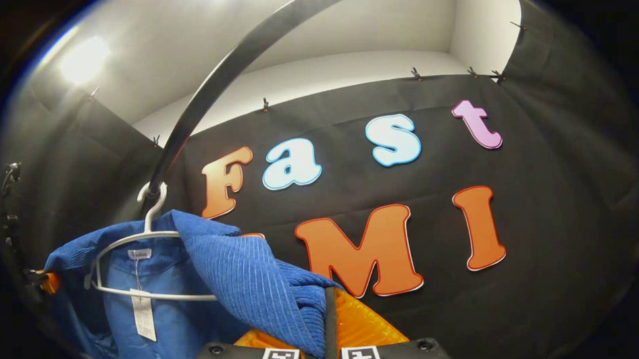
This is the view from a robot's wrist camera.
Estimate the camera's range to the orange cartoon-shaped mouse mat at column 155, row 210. I can't find the orange cartoon-shaped mouse mat in this picture.
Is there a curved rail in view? Yes
